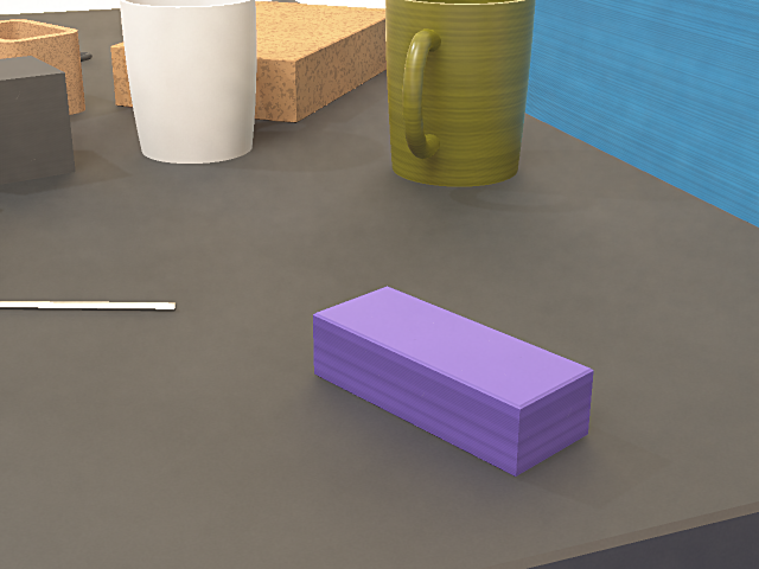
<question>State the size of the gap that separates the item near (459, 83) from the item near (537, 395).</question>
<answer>0.17 meters</answer>
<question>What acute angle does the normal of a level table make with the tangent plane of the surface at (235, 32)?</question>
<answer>1°</answer>
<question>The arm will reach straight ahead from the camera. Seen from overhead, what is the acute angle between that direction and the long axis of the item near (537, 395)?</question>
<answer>44°</answer>
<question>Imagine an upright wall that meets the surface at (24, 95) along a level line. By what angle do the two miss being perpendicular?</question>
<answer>90°</answer>
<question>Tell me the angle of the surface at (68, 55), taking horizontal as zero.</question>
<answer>90°</answer>
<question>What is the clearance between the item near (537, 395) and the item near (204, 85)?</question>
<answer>0.25 meters</answer>
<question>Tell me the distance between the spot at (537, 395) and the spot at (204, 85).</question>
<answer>0.35 meters</answer>
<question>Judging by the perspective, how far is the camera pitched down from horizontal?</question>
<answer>23°</answer>
